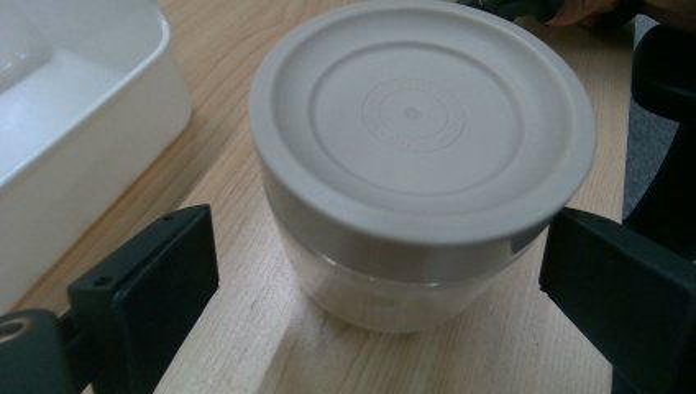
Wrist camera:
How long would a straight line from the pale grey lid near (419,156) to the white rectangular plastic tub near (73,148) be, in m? 0.124 m
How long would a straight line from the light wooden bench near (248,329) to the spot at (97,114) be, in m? 0.098 m
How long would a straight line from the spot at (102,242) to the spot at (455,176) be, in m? 0.157 m
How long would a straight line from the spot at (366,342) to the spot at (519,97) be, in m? 0.099 m
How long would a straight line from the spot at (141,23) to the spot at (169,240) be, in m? 0.143 m
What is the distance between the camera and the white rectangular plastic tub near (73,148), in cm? 12.6 cm
